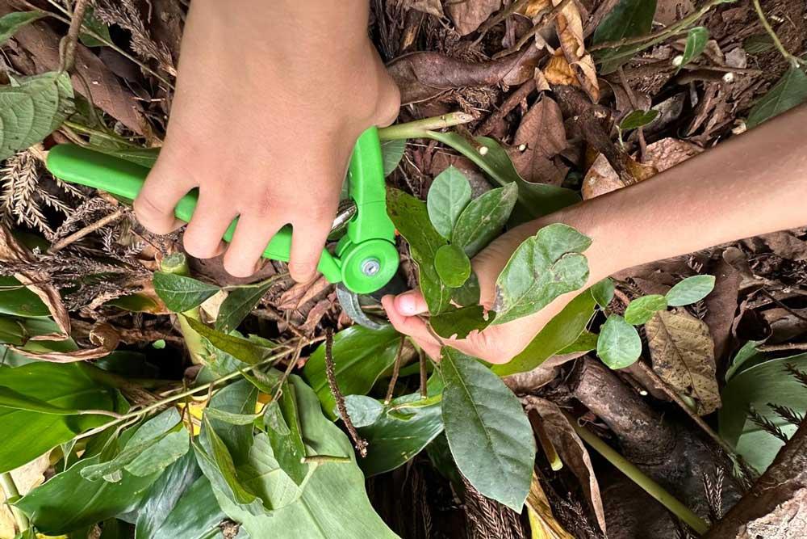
To fit around the fallen leaf at (684, 356), the fingers should spread 3.6cm.
In reality, the green stem at (641, 479) is 0.7cm wide.
The physical length of the dry stick at (340, 396) comes to roughly 5.9cm.
The length of the broad green leaf at (486, 430) is about 7.4cm.
